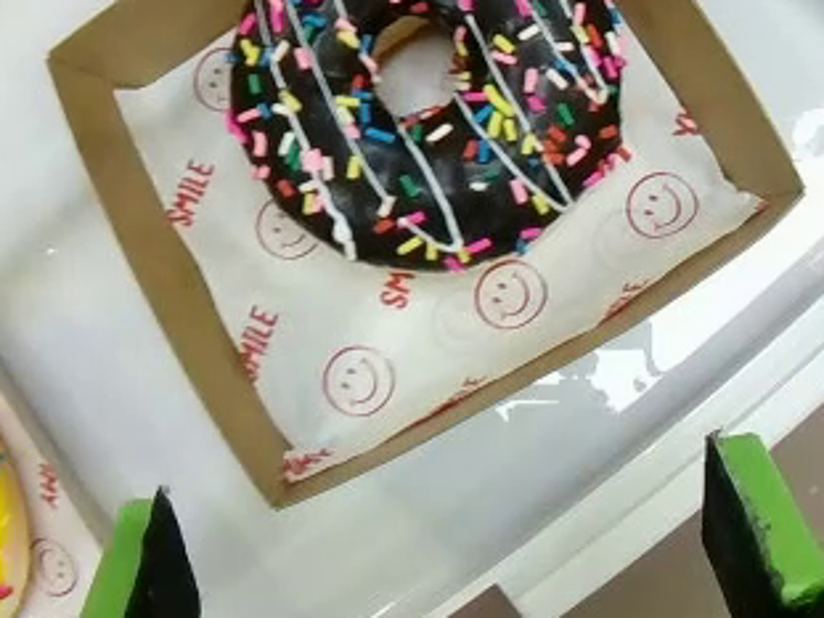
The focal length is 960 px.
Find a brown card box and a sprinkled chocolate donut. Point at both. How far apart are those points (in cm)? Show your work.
Brown card box: pixel (173, 14), depth ≈ 24.2 cm
Sprinkled chocolate donut: pixel (449, 186), depth ≈ 21.0 cm
Gap in the image plane ≈ 8.3 cm
Depth gap = 24.2 - 21.0 = 3.2 cm
Distance = sqrt(gap in the image plane^2 + depth gap^2) = sqrt(8.3^2 + 3.2^2) = 8.9 cm
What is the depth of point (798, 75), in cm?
22.9
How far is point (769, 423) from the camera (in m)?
0.20
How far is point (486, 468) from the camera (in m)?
0.23
